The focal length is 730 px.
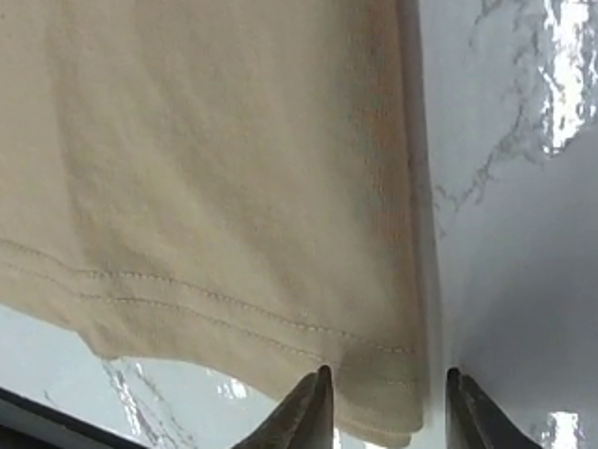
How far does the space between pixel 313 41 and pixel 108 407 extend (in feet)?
0.511

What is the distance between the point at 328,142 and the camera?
0.468 feet

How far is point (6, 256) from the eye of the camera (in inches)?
9.33

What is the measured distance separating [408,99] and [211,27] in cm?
4.6

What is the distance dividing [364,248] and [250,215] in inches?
1.17

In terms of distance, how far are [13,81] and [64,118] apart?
2.0 centimetres

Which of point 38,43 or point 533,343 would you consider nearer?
point 533,343

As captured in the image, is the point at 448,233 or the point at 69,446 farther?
the point at 69,446

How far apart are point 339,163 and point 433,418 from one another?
5.9cm

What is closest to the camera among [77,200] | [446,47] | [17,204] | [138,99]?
[446,47]

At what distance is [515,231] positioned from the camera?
125 millimetres

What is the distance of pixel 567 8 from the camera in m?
0.105

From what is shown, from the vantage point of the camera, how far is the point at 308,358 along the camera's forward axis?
16.7 cm

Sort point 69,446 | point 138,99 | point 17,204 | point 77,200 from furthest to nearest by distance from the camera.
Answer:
point 69,446, point 17,204, point 77,200, point 138,99

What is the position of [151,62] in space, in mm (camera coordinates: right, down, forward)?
(-31, -34, 165)

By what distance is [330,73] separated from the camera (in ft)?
0.447

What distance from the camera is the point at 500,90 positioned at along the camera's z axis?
117 millimetres

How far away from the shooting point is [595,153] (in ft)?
0.363

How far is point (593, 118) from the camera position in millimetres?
109

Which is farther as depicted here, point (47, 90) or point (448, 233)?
point (47, 90)

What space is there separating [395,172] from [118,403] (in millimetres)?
146

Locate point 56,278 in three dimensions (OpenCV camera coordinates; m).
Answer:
(-0.070, 0.016, 0.224)

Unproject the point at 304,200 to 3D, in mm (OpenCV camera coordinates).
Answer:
(2, -5, 152)
